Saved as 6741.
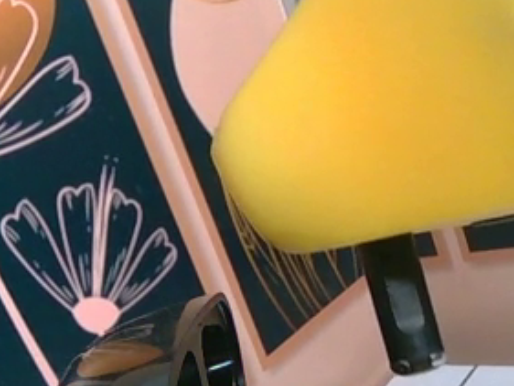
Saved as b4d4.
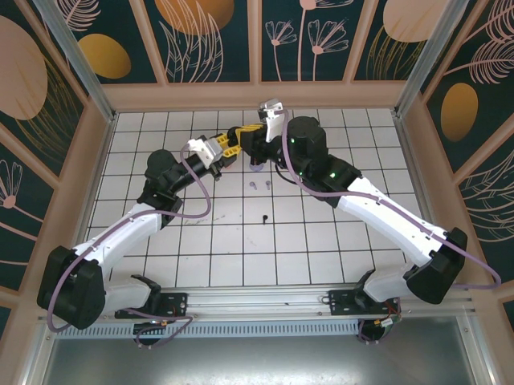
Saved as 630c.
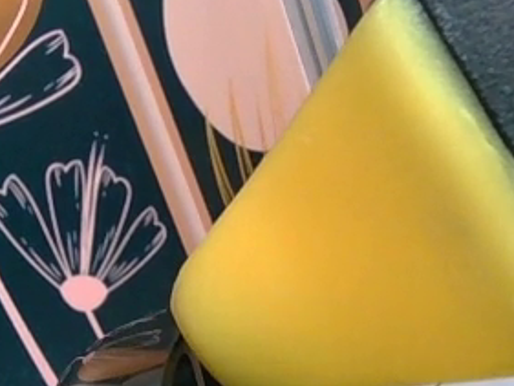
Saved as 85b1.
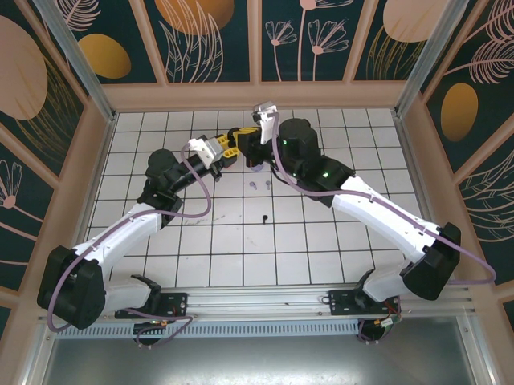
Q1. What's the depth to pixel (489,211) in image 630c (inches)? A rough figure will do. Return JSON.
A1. {"estimate_in": 2}

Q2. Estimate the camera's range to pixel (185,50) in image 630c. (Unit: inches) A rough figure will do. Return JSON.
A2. {"estimate_in": 28}

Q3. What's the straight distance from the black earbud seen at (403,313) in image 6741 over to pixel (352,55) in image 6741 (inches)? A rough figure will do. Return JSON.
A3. {"estimate_in": 1}

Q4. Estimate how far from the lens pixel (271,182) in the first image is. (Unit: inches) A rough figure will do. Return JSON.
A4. {"estimate_in": 3}

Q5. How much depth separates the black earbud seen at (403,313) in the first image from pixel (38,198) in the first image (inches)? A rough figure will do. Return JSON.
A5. {"estimate_in": 20}

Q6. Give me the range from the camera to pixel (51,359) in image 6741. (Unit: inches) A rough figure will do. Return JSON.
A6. {"estimate_in": 22}

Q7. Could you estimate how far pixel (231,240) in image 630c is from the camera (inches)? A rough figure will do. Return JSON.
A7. {"estimate_in": 3}

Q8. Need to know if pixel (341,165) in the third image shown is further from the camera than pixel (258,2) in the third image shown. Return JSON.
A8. {"estimate": false}

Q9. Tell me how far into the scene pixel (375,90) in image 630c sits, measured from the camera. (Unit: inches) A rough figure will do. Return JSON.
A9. {"estimate_in": 2}

